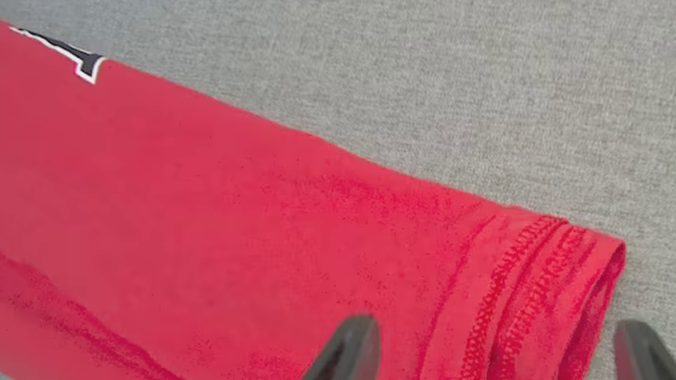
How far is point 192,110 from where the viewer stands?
0.26 meters

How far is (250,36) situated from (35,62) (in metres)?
0.10

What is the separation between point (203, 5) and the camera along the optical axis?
29.3 cm

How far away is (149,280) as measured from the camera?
0.783 feet

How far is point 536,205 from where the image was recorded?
192mm

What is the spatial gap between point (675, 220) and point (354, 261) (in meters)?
0.11

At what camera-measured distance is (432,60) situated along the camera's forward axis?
0.23 metres

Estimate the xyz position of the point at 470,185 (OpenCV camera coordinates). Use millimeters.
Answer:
(45, -2, 206)

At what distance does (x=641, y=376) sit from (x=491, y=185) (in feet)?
0.40

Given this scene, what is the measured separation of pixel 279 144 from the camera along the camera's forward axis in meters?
0.23

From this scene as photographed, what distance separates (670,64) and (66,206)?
0.24m

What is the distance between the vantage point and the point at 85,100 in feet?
0.93

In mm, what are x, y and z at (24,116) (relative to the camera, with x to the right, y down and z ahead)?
(-132, -29, 292)

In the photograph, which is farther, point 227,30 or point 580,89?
point 227,30

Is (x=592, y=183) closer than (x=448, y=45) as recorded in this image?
Yes

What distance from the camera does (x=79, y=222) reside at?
26.2 cm

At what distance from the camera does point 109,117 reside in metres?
0.27

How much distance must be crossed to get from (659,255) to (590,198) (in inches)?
1.15

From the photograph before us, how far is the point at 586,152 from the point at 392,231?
0.07 m

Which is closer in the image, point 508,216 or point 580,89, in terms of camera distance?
point 508,216

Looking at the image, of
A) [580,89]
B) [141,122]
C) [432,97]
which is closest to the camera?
[580,89]

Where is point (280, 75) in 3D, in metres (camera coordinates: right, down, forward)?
(-0.022, -0.045, 0.260)

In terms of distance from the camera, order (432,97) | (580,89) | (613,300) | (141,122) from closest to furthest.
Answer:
(613,300) → (580,89) → (432,97) → (141,122)
